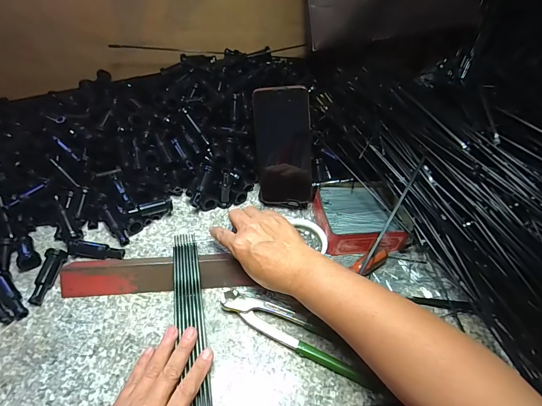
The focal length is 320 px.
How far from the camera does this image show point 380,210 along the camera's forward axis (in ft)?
1.591

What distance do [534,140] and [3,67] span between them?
91.5cm

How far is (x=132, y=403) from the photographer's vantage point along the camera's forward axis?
292mm

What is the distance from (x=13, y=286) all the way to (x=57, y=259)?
0.053 m

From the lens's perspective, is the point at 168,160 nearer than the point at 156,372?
No

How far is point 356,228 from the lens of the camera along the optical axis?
0.451 meters

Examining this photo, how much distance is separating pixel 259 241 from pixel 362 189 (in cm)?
22.1

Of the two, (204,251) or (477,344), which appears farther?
(204,251)

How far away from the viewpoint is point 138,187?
1.535 feet

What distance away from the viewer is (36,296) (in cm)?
37.8

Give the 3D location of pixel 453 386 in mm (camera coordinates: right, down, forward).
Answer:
(134, 135, 236)

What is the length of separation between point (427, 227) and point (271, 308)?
0.241 m

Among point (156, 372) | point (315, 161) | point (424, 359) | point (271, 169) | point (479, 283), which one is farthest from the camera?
point (271, 169)

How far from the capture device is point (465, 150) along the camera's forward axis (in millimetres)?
435

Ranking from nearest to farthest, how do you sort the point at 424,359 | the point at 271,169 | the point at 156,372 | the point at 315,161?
the point at 424,359 → the point at 156,372 → the point at 315,161 → the point at 271,169

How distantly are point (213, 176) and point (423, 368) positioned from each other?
0.360 metres

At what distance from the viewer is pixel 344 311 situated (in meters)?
0.298

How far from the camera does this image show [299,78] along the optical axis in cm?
60.4

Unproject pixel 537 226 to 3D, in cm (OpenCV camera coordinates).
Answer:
(31.9, 2.8, 38.4)

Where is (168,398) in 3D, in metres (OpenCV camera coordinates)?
(-0.096, 0.184, 0.302)

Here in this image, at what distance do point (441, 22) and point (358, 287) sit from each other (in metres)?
0.471

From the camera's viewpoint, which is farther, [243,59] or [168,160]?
[243,59]

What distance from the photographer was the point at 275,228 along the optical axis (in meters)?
0.368
